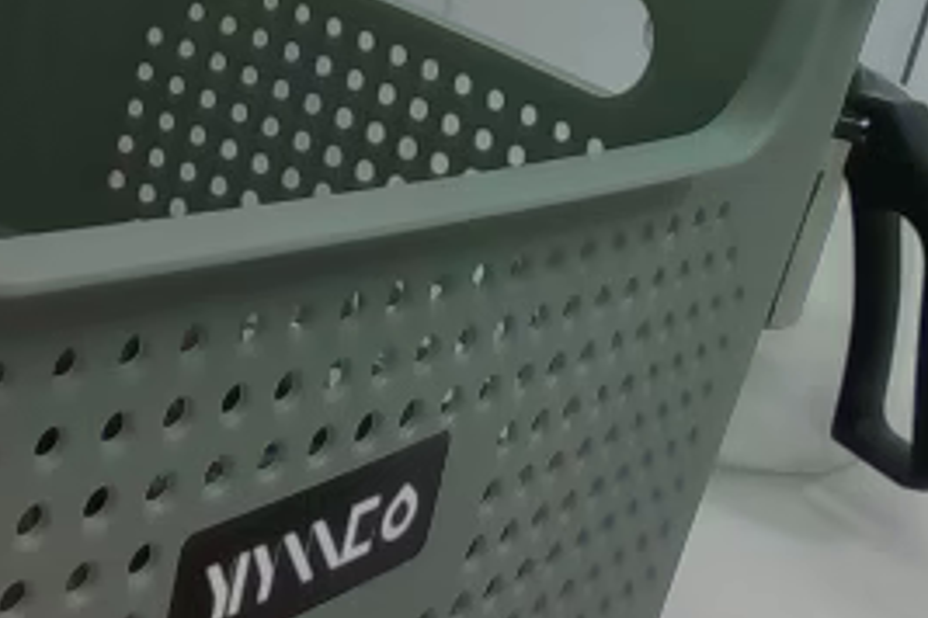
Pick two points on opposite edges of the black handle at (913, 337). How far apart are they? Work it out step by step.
Real size: about 11.0 cm
Opposite edges: (908, 487), (921, 106)
Apparent size = sqrt((921 - 908)^2 + (487 - 106)^2) = 381 px
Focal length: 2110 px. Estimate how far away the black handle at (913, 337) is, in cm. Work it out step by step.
Depth = focal length * real size / apparent size = 2110 * 11.0 / 381 = 60.9 cm
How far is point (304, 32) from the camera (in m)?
0.526
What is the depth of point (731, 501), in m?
0.612
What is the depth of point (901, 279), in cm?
63.1
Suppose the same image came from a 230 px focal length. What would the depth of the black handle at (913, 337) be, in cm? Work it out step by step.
Depth = focal length * real size / apparent size = 230 * 11.0 / 381 = 6.6 cm
